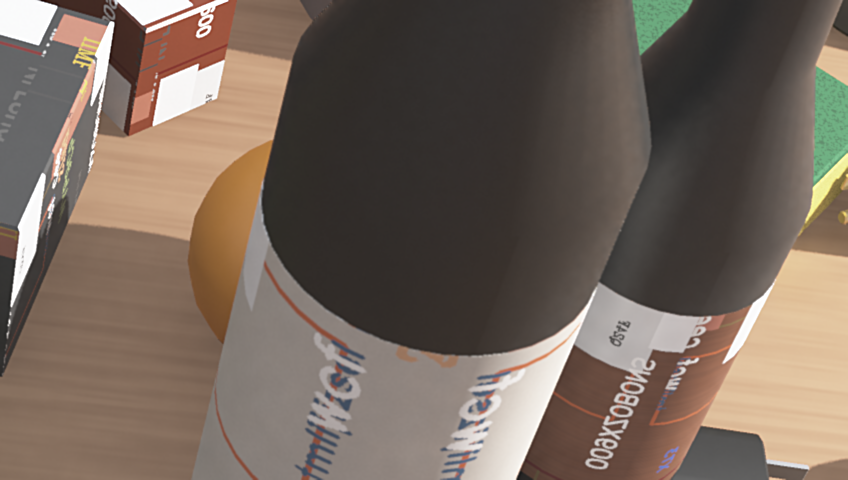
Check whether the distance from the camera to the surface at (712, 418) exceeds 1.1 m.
no
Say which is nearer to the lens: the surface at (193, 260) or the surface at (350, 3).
The surface at (350, 3) sits closer.
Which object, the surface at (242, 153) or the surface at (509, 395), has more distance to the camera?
The surface at (242, 153), by depth.
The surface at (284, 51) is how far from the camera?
0.699 m or so.
